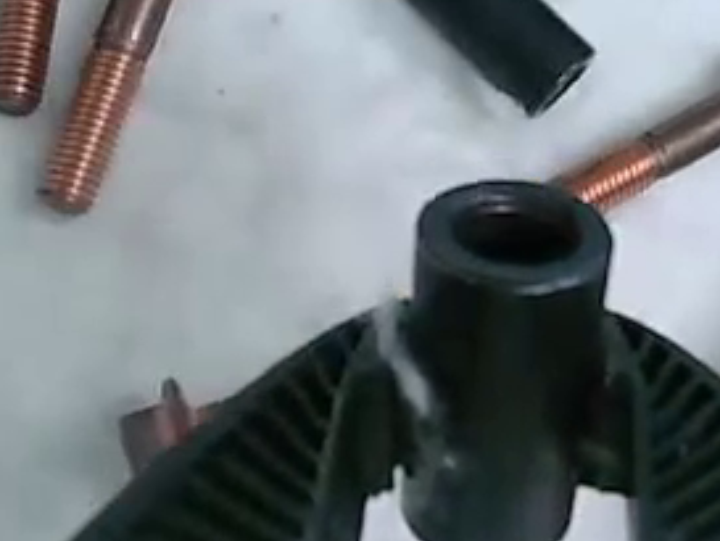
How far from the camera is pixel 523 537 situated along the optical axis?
127mm

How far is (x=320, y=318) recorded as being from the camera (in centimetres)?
20.7

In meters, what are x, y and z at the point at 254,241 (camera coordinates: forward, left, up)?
(0.209, 0.018, 0.005)

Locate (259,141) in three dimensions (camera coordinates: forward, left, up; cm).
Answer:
(21.4, 1.8, 2.3)

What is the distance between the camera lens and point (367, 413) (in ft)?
0.391

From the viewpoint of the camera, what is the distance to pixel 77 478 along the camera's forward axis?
7.77 inches

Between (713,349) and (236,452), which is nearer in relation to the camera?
(236,452)

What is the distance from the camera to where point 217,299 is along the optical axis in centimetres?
20.6

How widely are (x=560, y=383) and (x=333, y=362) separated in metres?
0.023

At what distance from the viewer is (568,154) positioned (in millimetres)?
220

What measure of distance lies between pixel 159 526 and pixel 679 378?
0.166ft

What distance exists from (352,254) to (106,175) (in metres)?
0.043

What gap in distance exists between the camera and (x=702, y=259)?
21.7 cm

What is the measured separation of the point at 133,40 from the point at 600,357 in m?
0.116

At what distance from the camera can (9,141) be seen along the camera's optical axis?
0.689ft

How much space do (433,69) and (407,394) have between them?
0.365 feet

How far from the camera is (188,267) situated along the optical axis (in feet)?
0.680

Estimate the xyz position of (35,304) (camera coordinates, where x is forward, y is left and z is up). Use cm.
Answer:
(20.4, 5.1, -0.5)

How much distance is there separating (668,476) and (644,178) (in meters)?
0.118
